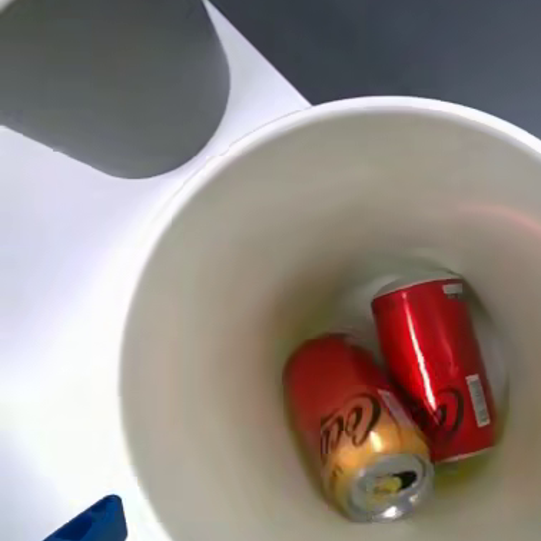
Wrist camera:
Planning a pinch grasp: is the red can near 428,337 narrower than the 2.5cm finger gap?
No.
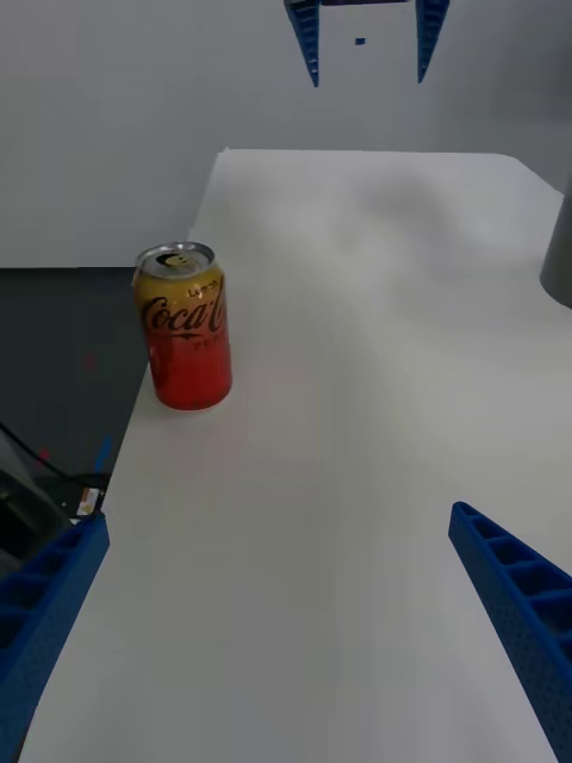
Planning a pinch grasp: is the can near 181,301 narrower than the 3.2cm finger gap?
No.
